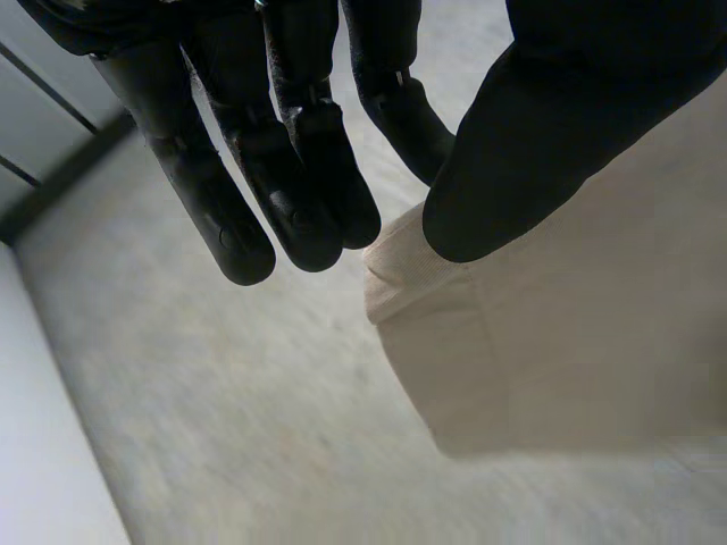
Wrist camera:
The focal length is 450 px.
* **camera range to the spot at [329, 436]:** 23.9 inches
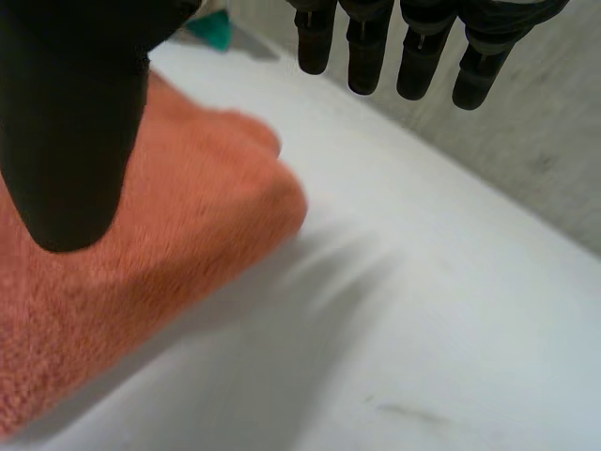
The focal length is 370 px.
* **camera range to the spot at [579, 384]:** 10.7 inches
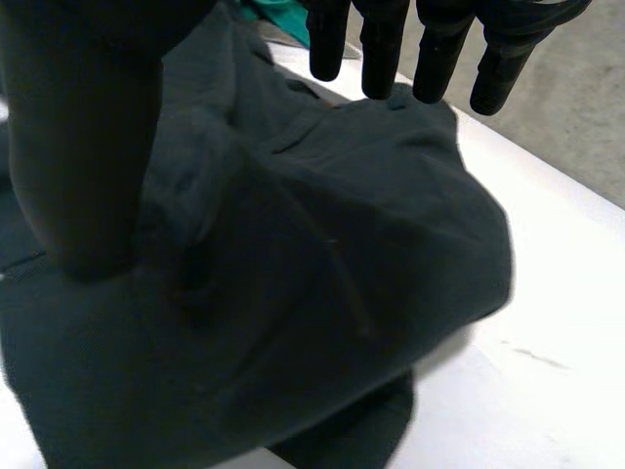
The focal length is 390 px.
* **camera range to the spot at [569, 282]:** 12.5 inches
